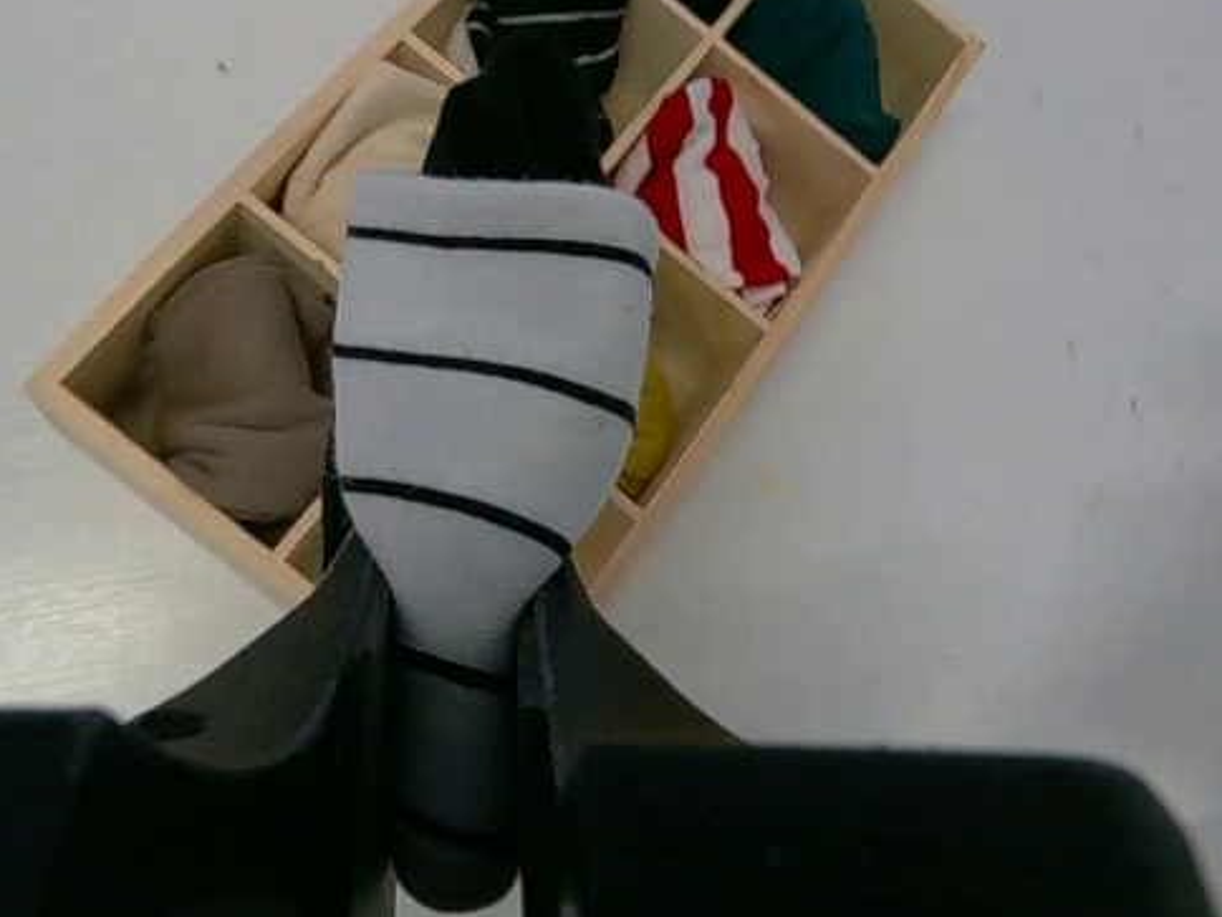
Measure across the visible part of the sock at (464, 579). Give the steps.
Actual size ≈ 8.8 cm
Opposite edges: (429, 902), (509, 184)
Size in pixels = √((509 - 429)² + (902 - 184)²) = 722 px
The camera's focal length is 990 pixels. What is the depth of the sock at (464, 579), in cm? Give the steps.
Distance from the camera = focal length · actual size / size in pixels = 990 · 8.8 / 722 = 12.1 cm
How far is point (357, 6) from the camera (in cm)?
36.4
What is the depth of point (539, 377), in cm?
11.9
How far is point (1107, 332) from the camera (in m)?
0.412
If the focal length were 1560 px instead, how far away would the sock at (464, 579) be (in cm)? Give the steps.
Distance from the camera = focal length · actual size / size in pixels = 1560 · 8.8 / 722 = 19.0 cm
